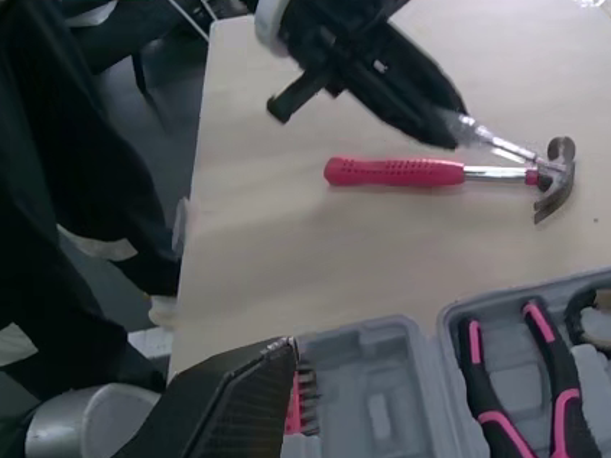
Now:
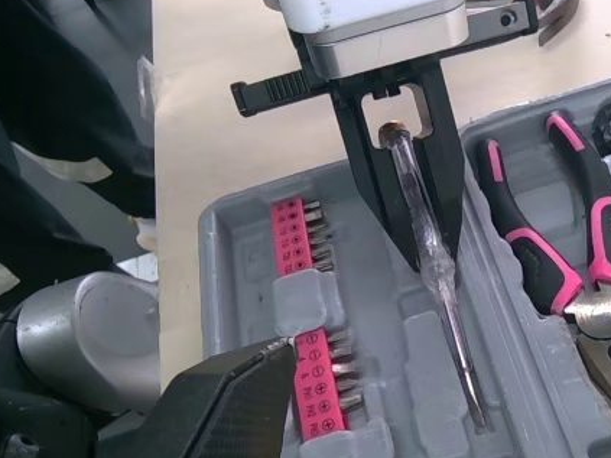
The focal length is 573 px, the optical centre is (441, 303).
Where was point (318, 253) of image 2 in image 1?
[306, 416]
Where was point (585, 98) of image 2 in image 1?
[560, 288]
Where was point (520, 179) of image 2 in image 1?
[496, 357]
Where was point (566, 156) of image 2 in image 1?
[539, 342]
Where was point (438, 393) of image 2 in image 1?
out of view
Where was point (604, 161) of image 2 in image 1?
[571, 352]
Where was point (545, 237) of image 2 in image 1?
[513, 421]
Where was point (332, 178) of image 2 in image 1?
[327, 343]
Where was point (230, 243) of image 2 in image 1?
hidden
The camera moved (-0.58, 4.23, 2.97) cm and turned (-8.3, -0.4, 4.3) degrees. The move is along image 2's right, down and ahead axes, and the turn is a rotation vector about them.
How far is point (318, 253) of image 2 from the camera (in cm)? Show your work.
Match in image 1: (306, 416)
Lens distortion: small
Corrected for the turn = (306, 416) rotated by (8.3, 0.4, -4.3) degrees = (318, 341)
Disparity in y = 341 - 253 = 88 px
Pixels from centre = 341 - 303 = 38 px
Depth = (focal length · move down - pixels from centre · move ahead) / disparity = (573 · 4.23 - 38 · 2.97) / 88 = (2423.79 - 112.86) / 88 = 2310.93 / 88 = 26.3 cm
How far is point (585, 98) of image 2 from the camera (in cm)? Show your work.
Match in image 1: (560, 288)
Lens distortion: small
Corrected for the turn = (560, 288) rotated by (8.3, 0.4, -4.3) degrees = (561, 195)
Disparity in y = 195 - 98 = 97 px
Pixels from centre = 195 - 303 = -108 px
Depth = (focal length · move down - pixels from centre · move ahead) / disparity = (573 · 4.23 - (-108) · 2.97) / 97 = (2423.79 - (-320.76)) / 97 = 2744.55 / 97 = 28.3 cm
